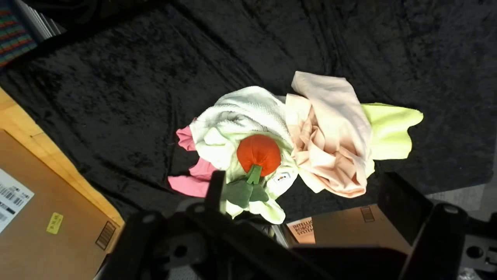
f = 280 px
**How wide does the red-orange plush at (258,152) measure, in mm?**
My estimate is 77 millimetres.

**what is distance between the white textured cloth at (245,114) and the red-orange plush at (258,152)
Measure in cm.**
Straight line: 7.3 centimetres.

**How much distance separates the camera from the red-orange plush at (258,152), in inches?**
It's roughly 20.3 inches from the lens.

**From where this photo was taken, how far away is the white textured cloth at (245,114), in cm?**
It's about 52.1 centimetres away.

